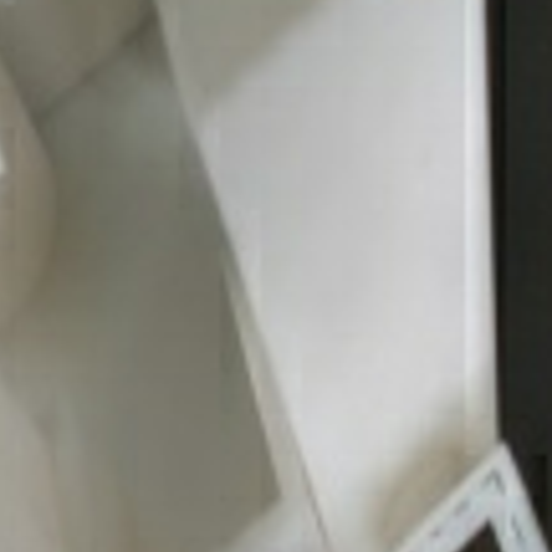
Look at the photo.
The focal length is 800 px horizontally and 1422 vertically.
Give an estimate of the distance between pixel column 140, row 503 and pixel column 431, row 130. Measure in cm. 8.2 cm.
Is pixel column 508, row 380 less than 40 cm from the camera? Yes.
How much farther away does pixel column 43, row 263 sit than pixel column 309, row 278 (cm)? 8.4 cm.
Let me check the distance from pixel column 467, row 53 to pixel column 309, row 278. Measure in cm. 2.3 cm.
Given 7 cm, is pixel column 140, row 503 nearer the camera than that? No.
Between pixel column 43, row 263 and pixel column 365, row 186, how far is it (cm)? 10.9 cm.
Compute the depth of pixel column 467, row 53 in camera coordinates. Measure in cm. 8.6 cm.
